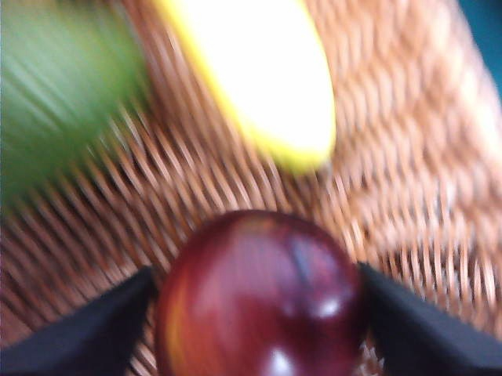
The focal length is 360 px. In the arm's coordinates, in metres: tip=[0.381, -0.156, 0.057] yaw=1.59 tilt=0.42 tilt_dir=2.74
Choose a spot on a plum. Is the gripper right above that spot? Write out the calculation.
Plum: at (258, 298)
Going straight down, the gripper lands at: (259, 273)
Error right in the image ≈ -0.007 m
Error up in the image ≈ 0.002 m
Image right, in the arm's axes = (cos(yaw), sin(yaw)) = (cos(1.59), sin(1.59)) = (-0.019, 1.000)
Image up, in the arm's axes = (-sin(yaw), cos(yaw)) = (-1.000, -0.019)
Move = error right · image right + error up · image up = -0.007 · (-0.019, 1.000) + 0.002 · (-1.000, -0.019) = (-0.002, -0.007) m
New position = tip + move = (0.381, -0.156) + (-0.002, -0.007) = (0.379, -0.163) m
Distance to move = √((-0.002)² + (-0.007)²) = 0.007 m
Lined up (within 0.02 m)? 0.007 < 0.02, so yes
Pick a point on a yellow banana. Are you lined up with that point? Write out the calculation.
Yellow banana: at (258, 77)
Going straight down, the gripper lands at: (259, 273)
Error right in the image ≈ -0.004 m
Error up in the image ≈ 0.062 m
Image right, in the arm's axes = (cos(yaw), sin(yaw)) = (cos(1.59), sin(1.59)) = (-0.019, 1.000)
Image up, in the arm's axes = (-sin(yaw), cos(yaw)) = (-1.000, -0.019)
Move = error right · image right + error up · image up = -0.004 · (-0.019, 1.000) + 0.062 · (-1.000, -0.019) = (-0.062, -0.005) m
New position = tip + move = (0.381, -0.156) + (-0.062, -0.005) = (0.319, -0.161) m
Distance to move = √((-0.062)² + (-0.005)²) = 0.062 m
Lined up (within 0.02 m)? 0.062 ≥ 0.02, so no
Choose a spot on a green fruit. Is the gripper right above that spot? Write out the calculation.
Green fruit: at (55, 95)
Going straight down, the gripper lands at: (259, 273)
Error right in the image ≈ -0.057 m
Error up in the image ≈ 0.053 m
Image right, in the arm's axes = (cos(yaw), sin(yaw)) = (cos(1.59), sin(1.59)) = (-0.019, 1.000)
Image up, in the arm's axes = (-sin(yaw), cos(yaw)) = (-1.000, -0.019)
Move = error right · image right + error up · image up = -0.057 · (-0.019, 1.000) + 0.053 · (-1.000, -0.019) = (-0.052, -0.058) m
New position = tip + move = (0.381, -0.156) + (-0.052, -0.058) = (0.329, -0.214) m
Distance to move = √((-0.052)² + (-0.058)²) = 0.078 m
Lined up (within 0.02 m)? 0.078 ≥ 0.02, so no
